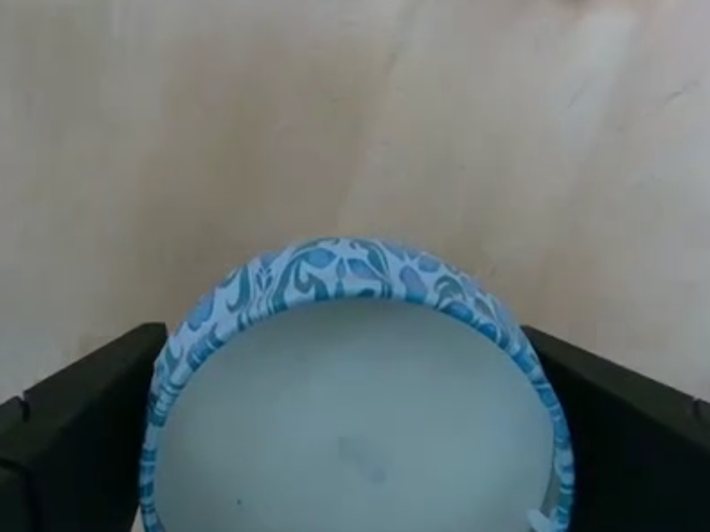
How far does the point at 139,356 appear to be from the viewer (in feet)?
0.285

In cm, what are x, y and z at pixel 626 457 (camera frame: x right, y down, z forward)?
(3.4, 2.4, 8.0)

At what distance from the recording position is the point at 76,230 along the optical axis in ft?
0.362

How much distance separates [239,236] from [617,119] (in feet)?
0.262

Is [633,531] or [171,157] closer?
[633,531]

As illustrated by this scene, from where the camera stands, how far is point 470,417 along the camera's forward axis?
3.12 inches

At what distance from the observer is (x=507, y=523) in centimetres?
8.3

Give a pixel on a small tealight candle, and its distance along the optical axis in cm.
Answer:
[356, 403], 7.7 cm

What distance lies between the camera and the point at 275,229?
0.383ft

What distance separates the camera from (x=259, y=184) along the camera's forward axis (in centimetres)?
11.4

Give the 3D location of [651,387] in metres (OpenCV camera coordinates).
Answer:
(0.040, 0.017, 0.085)

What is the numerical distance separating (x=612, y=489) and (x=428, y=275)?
38 mm

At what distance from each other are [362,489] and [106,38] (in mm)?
90

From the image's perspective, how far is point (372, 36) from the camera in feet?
0.366

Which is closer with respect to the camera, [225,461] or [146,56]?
[225,461]

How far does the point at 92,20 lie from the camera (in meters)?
0.103

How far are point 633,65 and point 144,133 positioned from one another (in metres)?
0.098
